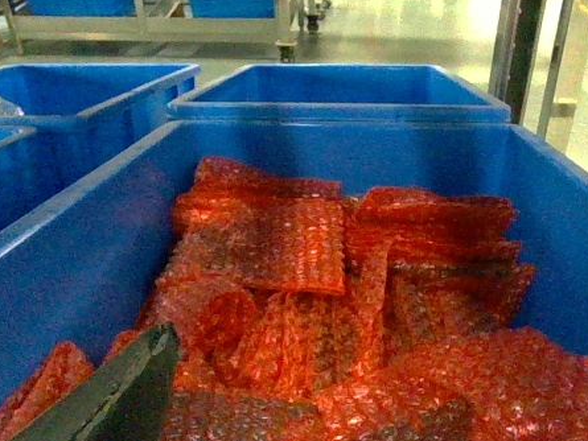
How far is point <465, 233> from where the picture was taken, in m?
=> 0.439 m
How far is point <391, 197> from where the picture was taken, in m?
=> 0.444 m
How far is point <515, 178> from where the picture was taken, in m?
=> 0.471 m
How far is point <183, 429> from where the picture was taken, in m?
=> 0.238 m
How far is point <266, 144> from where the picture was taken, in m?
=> 0.533 m
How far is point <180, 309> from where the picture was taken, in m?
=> 0.349 m
